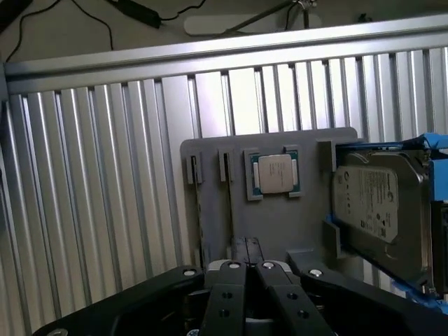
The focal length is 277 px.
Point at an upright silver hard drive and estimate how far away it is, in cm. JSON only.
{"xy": [381, 211], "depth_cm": 22.3}
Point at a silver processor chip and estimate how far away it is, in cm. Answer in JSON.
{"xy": [274, 173], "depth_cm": 30.9}
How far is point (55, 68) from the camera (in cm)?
32.6
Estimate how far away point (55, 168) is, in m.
0.333
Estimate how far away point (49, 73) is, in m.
0.330
